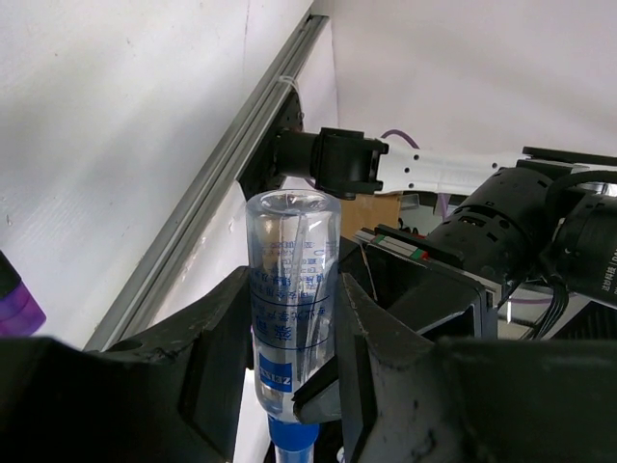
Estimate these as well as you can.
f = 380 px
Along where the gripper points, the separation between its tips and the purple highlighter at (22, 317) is 0.014m.
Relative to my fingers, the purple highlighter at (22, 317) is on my left.
